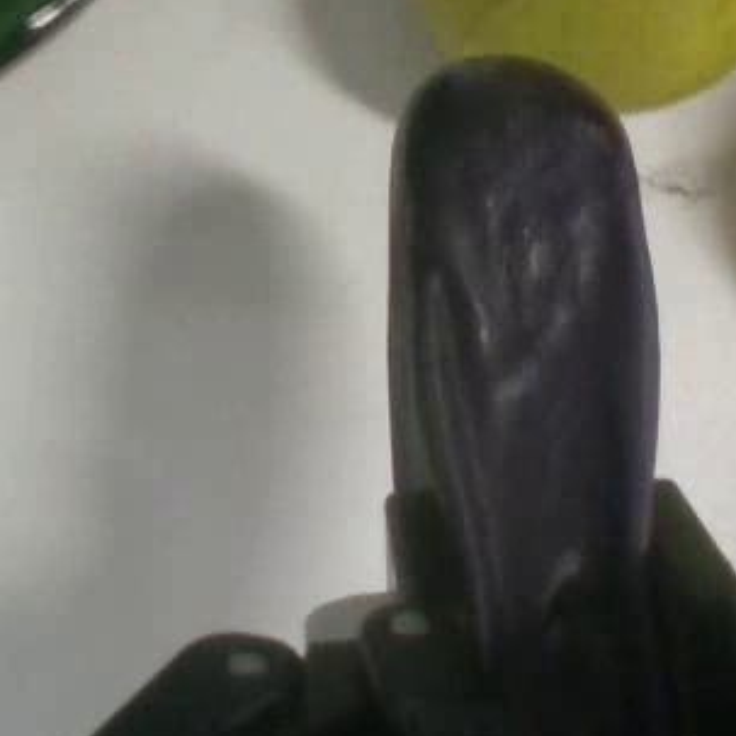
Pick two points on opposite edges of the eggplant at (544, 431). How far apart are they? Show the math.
Real size ≈ 3.0 cm
Edge pixels: (394, 440), (654, 425)
Apparent size = √((654 − 394)² + (440 − 425)²) = 260 px
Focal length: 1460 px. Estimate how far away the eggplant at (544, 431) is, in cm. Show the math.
Distance from the camera = focal length × real size / apparent size = 1460 × 3.0 / 260 = 16.8 cm
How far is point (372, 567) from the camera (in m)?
0.28
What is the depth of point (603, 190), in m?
0.18
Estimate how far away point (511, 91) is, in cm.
18.5
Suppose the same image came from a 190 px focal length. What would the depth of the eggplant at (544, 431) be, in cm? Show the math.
Distance from the camera = focal length × real size / apparent size = 190 × 3.0 / 260 = 2.2 cm
